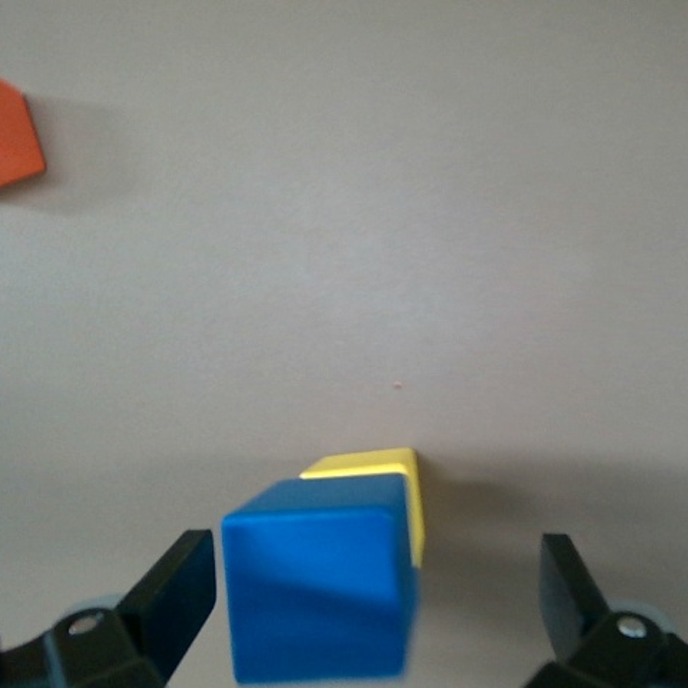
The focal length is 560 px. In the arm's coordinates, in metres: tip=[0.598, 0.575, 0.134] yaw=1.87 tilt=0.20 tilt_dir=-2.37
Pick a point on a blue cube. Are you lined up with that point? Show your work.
Blue cube: pixel (320, 596)
Where the gripper would land: (384, 548)
Offset right in the picture ≈ -0.016 m
Offset up in the picture ≈ -0.010 m
Picture right, in the arm's axes = (cos(yaw), sin(yaw)) = (cos(1.87), sin(1.87)) = (-0.295, 0.956)
Picture up, in the arm's axes = (-sin(yaw), cos(yaw)) = (-0.956, -0.295)
Move = offset right × picture right + offset up × picture up = -0.016 × (-0.295, 0.956) + (-0.010) × (-0.956, -0.295) = (0.014, -0.012) m
Goal = tip + move = (0.598, 0.575) + (0.014, -0.012) = (0.612, 0.563) m
Length of the move = √(0.014² + (-0.012)²) = 0.018 m
Lined up (within 0.02 m)? 0.018 < 0.02, so yes
